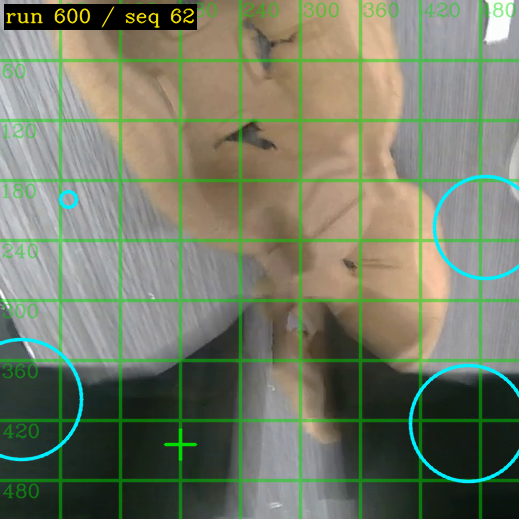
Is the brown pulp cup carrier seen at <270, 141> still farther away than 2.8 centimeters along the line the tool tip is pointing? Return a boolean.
True
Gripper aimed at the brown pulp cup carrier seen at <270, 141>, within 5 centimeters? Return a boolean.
True
